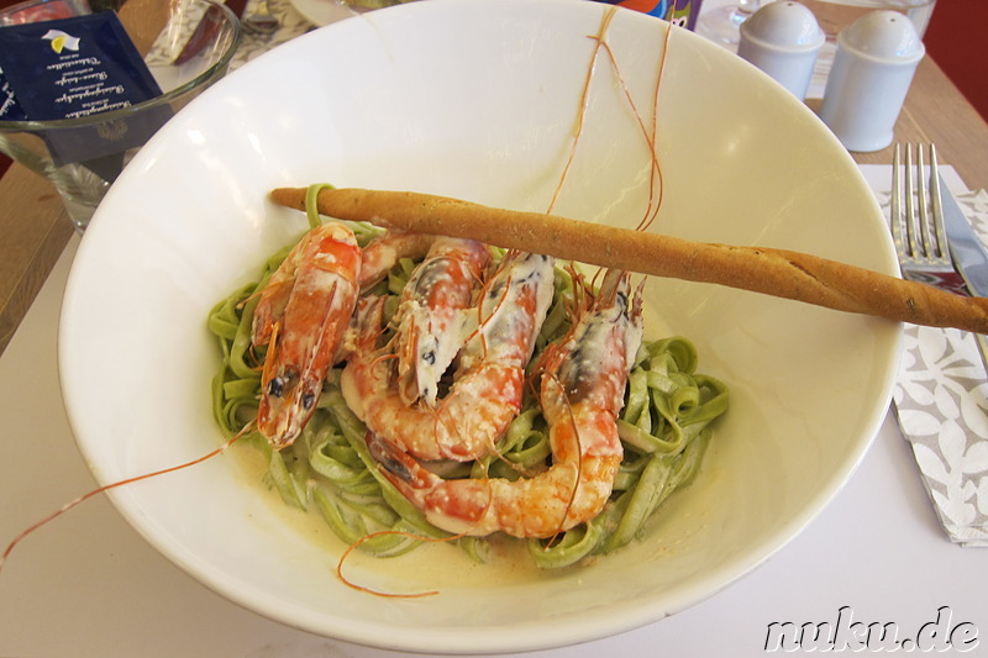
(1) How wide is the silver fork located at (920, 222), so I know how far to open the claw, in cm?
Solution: Roughly 2.0 centimetres.
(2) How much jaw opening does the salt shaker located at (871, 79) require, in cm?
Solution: I'd estimate 3.6 centimetres.
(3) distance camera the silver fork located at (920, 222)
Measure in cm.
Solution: It's 35.9 centimetres away.
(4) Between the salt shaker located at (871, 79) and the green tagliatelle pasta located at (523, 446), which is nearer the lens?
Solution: The nearer one is the green tagliatelle pasta.
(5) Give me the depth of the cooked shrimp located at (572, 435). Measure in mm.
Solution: Its depth is about 284 millimetres.
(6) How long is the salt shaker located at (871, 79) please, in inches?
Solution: Approximately 2.6 inches.
